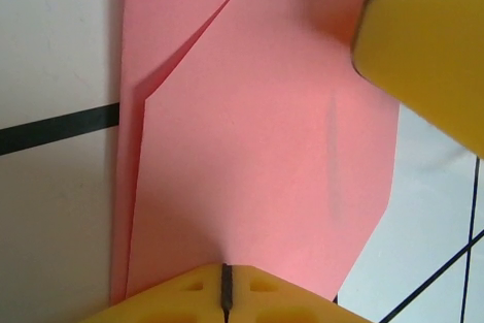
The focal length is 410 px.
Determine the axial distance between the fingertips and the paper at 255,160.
0.6 in
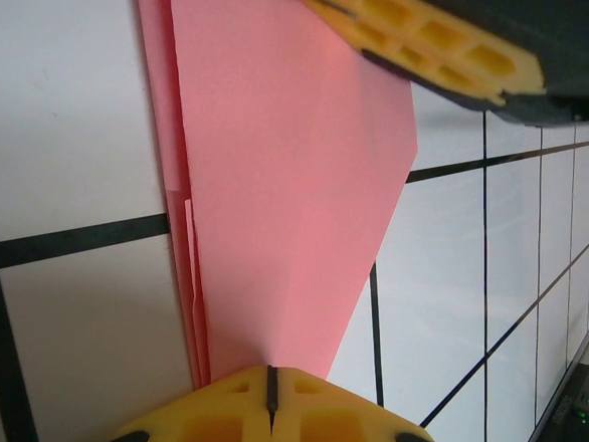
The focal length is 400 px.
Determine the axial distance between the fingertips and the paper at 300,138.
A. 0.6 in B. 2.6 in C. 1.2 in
C
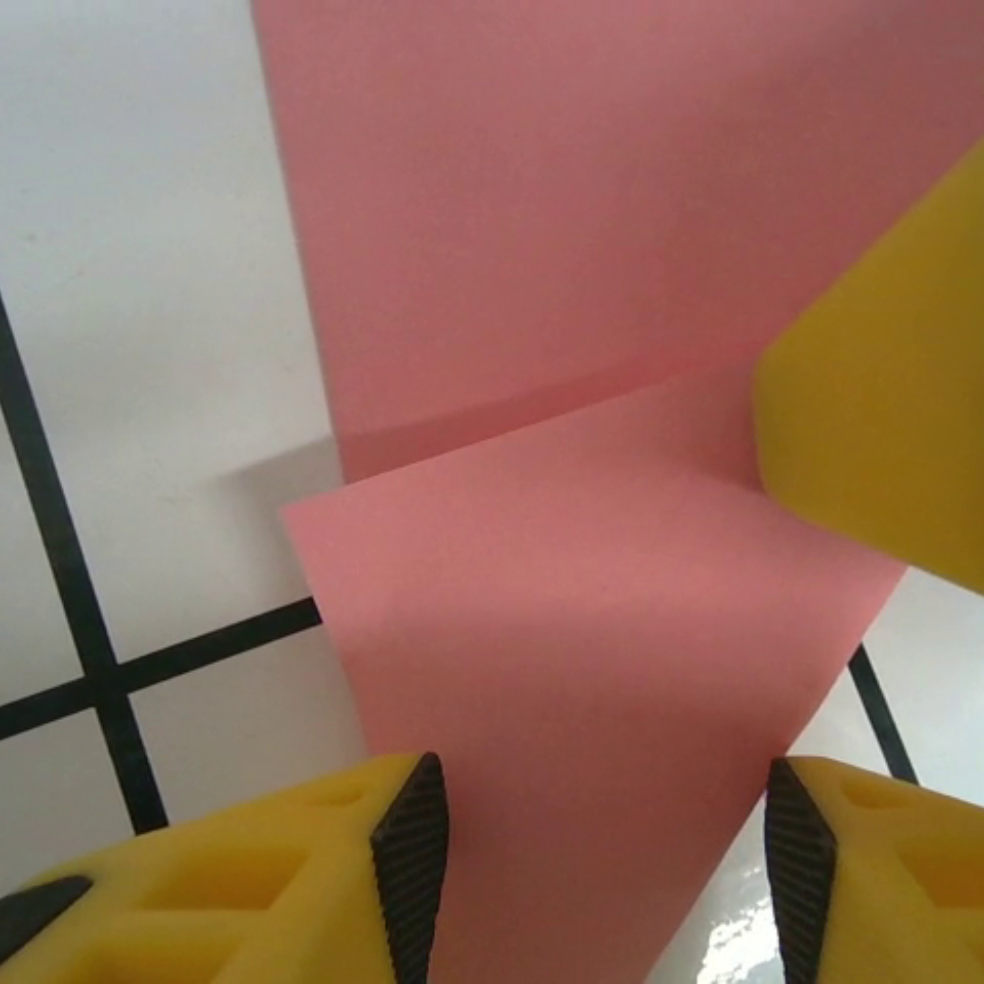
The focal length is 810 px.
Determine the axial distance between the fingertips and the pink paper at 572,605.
1.0 in
